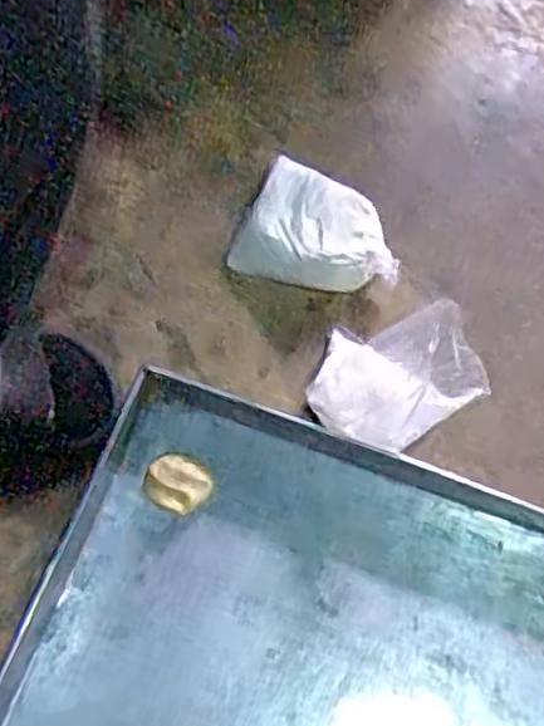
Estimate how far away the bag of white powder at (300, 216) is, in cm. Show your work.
Edges: (247, 208), (396, 281)
Physical span ≈ 14.2 cm
Apparent span = √((396 - 247)² + (281 - 208)²) = 166 px
Focal length ≈ 750 px
Depth = focal length × physical span / apparent span = 750 × 14.2 / 166 = 64.2 cm
